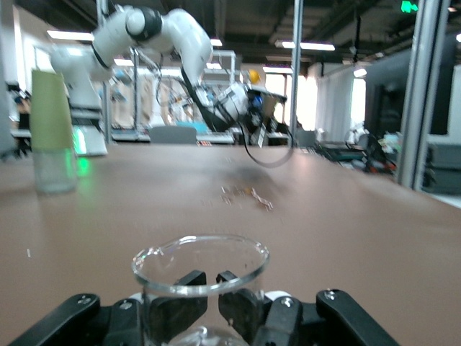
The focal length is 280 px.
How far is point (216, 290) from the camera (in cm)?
10.0
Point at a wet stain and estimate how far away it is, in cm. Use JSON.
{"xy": [248, 194], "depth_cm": 59.1}
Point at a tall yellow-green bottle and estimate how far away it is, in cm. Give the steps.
Position in the image: (52, 133)
Edges: (45, 71), (57, 192)
Apparent span = √((57 - 45)² + (192 - 71)²) = 122 px
True span ≈ 22.8 cm
Depth = focal length × true span / apparent span = 280 × 22.8 / 122 = 52.3 cm
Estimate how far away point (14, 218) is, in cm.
41.2
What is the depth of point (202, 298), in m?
0.10
